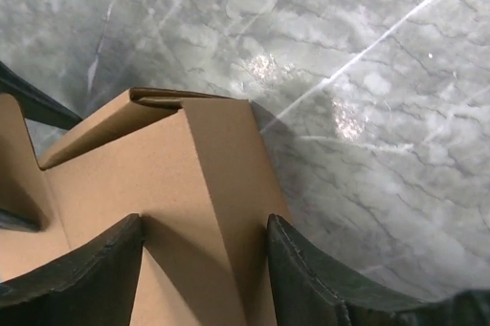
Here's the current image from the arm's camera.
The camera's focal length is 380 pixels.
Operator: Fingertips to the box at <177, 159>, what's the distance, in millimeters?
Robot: 33 mm
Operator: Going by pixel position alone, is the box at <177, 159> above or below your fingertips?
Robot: above
